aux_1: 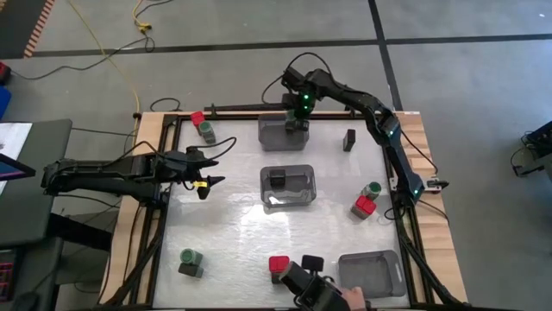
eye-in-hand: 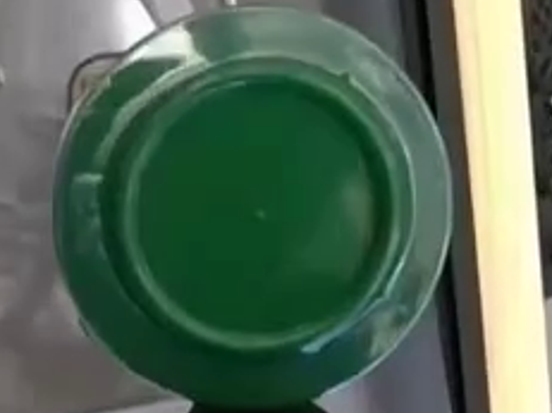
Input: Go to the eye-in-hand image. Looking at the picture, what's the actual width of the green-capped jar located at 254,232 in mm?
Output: 46 mm.
